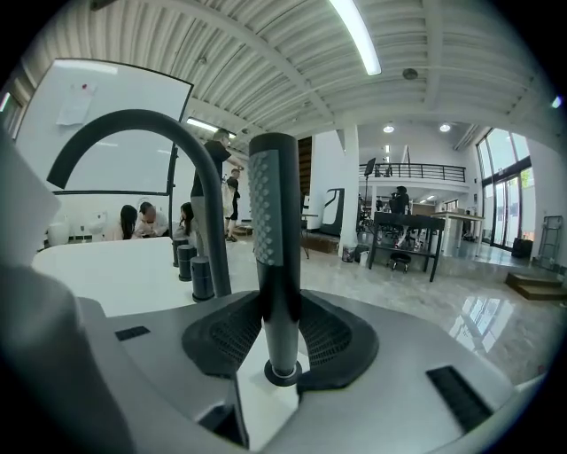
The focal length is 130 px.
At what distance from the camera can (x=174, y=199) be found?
10.584 ft

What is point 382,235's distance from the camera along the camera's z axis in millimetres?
2044

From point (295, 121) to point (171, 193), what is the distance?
313.2 cm

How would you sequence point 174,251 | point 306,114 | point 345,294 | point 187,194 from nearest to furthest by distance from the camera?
1. point 174,251
2. point 345,294
3. point 306,114
4. point 187,194

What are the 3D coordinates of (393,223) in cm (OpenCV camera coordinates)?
(159.9, 0.0, 158.8)

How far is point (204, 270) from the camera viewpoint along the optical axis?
8.84 inches

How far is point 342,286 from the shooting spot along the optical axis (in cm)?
135.2

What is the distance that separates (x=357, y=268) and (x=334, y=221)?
1227 millimetres

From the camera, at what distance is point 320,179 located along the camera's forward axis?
3.097 meters

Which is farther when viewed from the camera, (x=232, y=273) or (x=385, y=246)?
(x=385, y=246)

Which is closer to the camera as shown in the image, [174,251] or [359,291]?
[174,251]

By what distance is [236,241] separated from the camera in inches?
122.98

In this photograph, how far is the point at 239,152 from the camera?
4.007 m

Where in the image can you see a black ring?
(283, 374)

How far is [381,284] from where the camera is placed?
4.397ft

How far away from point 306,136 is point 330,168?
1.041 metres

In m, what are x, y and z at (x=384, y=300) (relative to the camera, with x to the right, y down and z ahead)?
(1.015, 0.757, 1.033)

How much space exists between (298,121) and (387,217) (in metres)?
2.825
